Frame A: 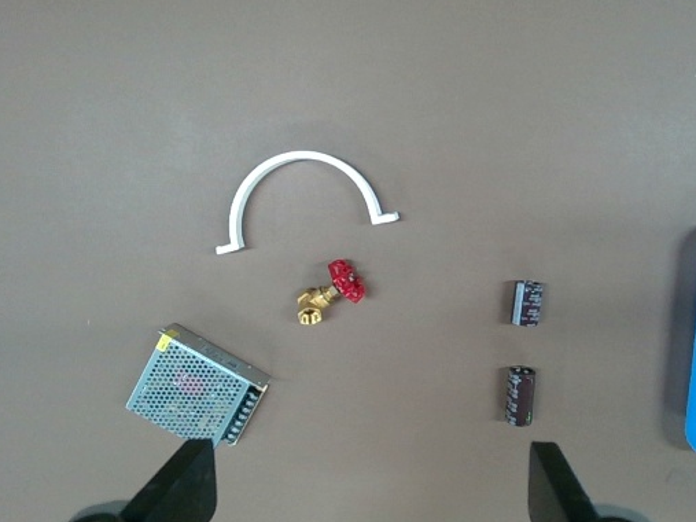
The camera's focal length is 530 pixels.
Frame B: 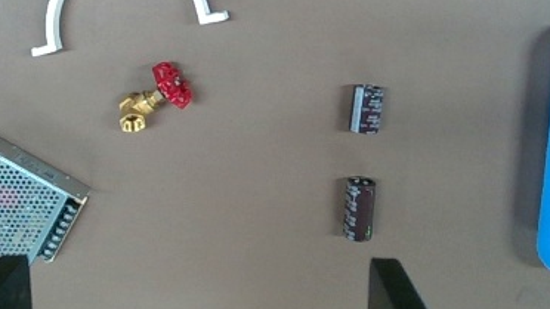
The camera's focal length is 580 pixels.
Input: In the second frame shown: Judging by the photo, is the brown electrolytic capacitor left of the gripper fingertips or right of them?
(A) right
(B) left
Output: A
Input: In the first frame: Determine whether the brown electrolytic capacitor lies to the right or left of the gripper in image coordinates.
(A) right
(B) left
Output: A
